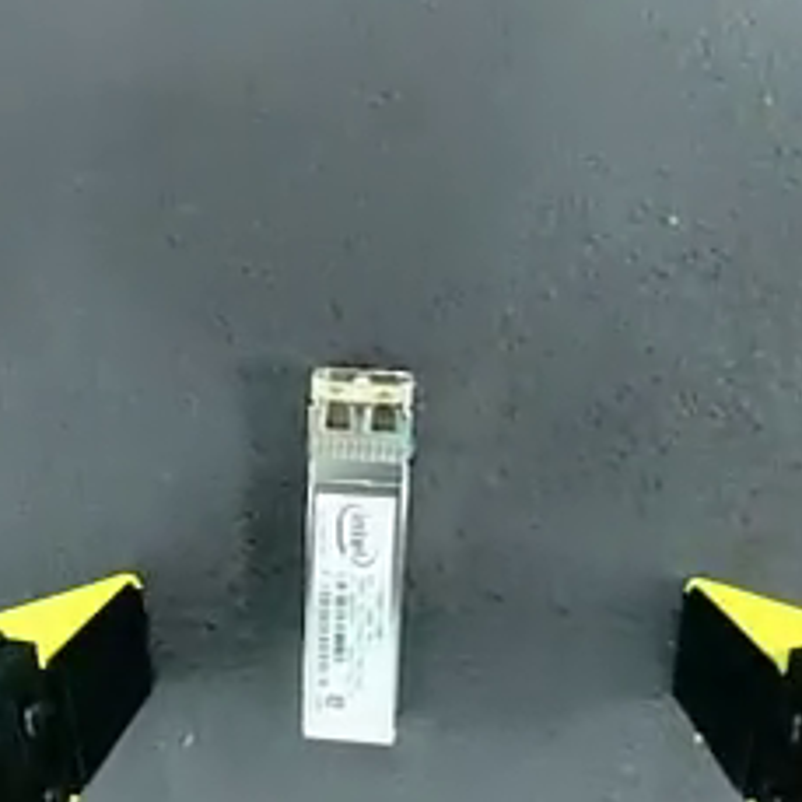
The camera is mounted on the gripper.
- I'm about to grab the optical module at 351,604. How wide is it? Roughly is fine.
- 14 mm
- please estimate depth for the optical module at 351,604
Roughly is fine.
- 97 mm
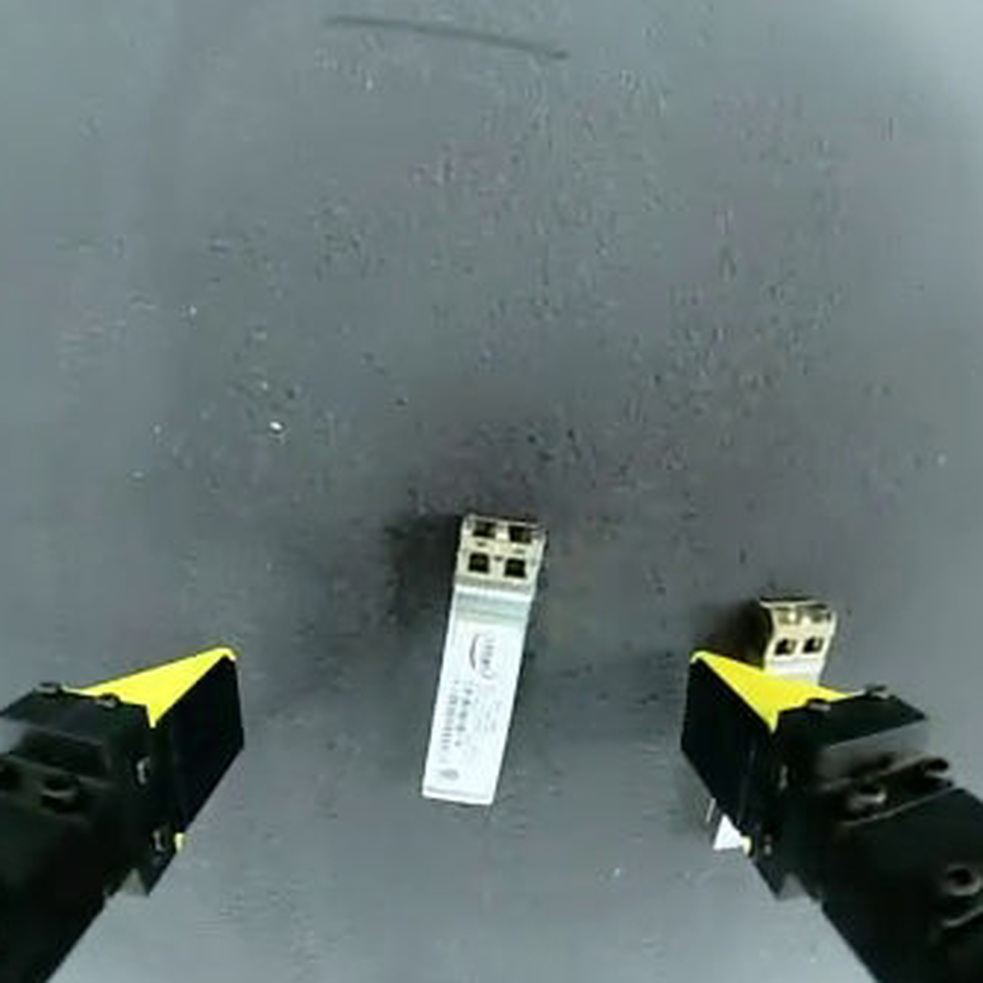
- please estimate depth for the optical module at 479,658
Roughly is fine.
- 105 mm
